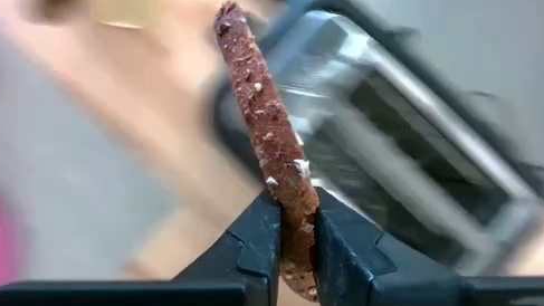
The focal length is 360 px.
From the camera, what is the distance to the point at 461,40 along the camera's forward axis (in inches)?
36.69

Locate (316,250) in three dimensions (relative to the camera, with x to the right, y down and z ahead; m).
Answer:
(0.011, 0.025, 0.094)

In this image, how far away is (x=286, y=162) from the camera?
0.325 ft

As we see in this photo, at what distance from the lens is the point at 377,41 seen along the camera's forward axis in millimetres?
233

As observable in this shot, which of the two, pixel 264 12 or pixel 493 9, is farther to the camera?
pixel 493 9

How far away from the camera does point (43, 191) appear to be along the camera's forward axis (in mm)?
392

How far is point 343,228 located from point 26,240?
0.430m

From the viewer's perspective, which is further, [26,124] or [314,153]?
[26,124]

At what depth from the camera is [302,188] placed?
0.097 m

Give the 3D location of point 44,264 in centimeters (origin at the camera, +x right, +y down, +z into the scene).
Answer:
(-25.0, 12.2, 39.4)

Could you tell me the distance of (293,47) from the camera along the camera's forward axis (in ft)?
0.755

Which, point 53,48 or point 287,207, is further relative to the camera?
point 53,48

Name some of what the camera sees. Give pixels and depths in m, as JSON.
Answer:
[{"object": "toaster", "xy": [402, 158], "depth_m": 0.235}]

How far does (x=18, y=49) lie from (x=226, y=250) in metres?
0.437

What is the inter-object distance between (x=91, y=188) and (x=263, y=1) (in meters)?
0.280

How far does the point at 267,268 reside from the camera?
62 millimetres

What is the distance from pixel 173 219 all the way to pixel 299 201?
332 millimetres

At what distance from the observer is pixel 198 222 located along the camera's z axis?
15.87 inches
